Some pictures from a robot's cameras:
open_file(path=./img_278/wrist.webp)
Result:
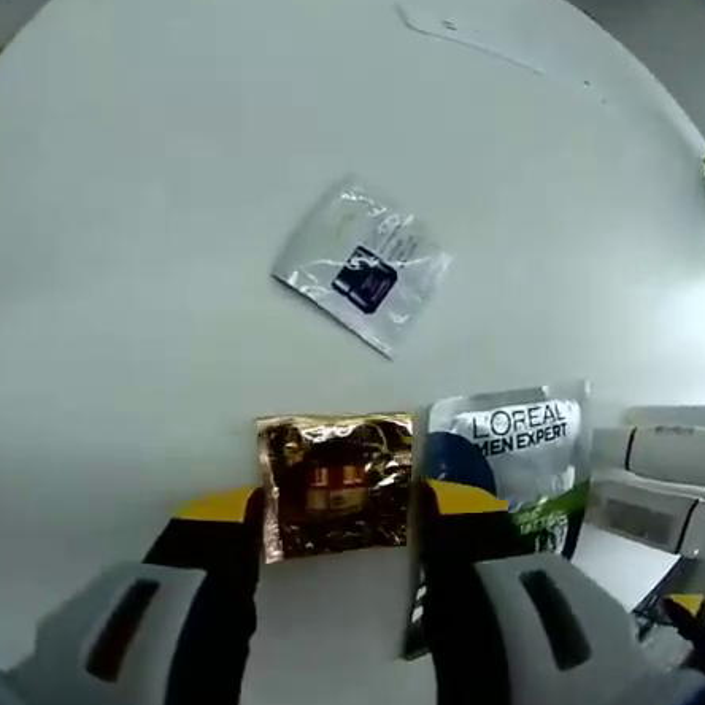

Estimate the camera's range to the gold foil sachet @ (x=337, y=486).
About 12.7 cm from the camera.
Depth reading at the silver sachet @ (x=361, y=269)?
Looks like 14.0 cm.
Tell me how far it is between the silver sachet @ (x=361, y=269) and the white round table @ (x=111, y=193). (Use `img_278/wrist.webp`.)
I get 12.9 cm.
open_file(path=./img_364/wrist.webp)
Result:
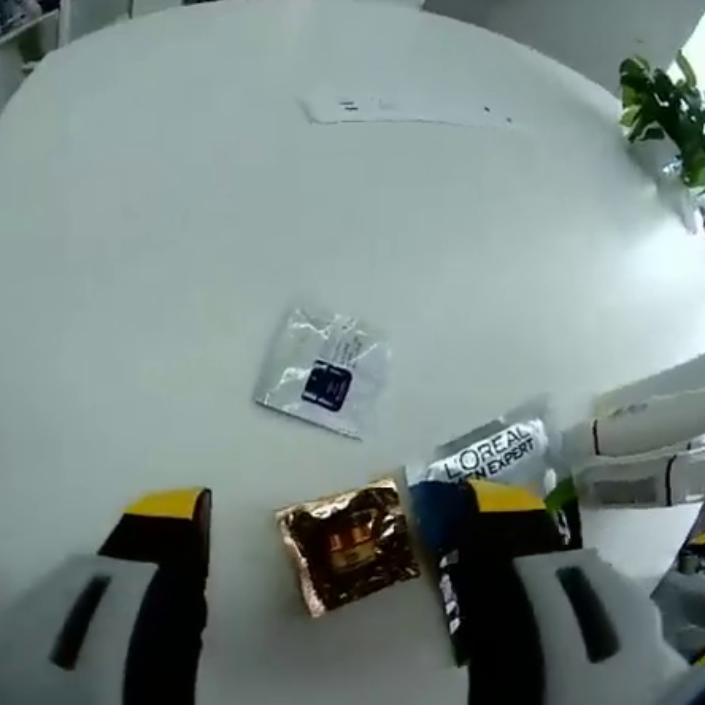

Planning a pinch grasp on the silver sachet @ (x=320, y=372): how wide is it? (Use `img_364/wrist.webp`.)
6.3 cm, roughly.
